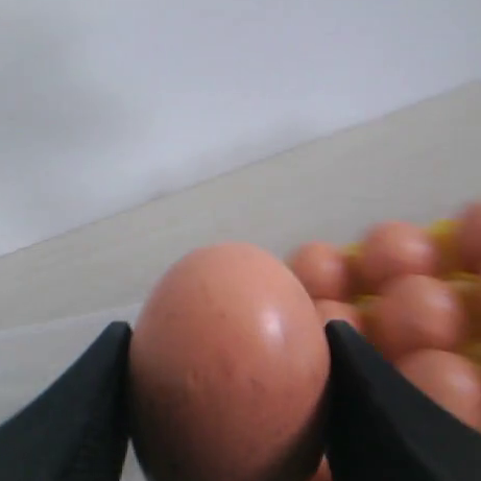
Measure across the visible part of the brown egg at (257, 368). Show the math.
True size ≈ 3.9 cm
Opposite edges: (129, 368), (329, 368)
Apparent size = 329 − 129 = 200 px
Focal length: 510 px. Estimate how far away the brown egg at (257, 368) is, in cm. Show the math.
Distance from the camera = focal length × true size ÷ apparent size = 510 × 3.9 ÷ 200 = 9.9 cm
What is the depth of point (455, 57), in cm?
47.6
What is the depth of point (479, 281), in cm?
26.6
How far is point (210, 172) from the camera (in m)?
0.56
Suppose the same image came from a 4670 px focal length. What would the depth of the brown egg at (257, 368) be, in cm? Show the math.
Distance from the camera = focal length × true size ÷ apparent size = 4670 × 3.9 ÷ 200 = 91.1 cm
